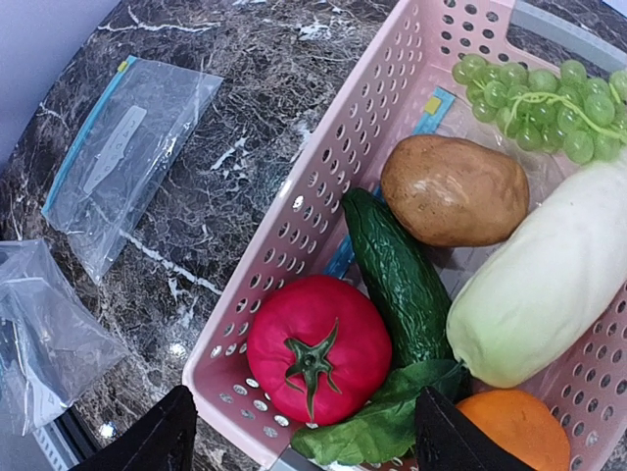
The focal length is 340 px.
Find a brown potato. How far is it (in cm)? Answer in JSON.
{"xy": [456, 191], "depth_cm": 16.1}
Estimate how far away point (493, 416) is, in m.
0.118
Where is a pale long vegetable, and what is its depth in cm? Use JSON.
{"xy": [543, 288], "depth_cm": 12.0}
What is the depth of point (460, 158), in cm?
16.3
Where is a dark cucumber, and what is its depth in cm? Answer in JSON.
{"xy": [409, 298], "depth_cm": 17.4}
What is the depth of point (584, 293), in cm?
11.3
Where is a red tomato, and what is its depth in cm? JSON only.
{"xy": [318, 352], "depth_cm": 15.4}
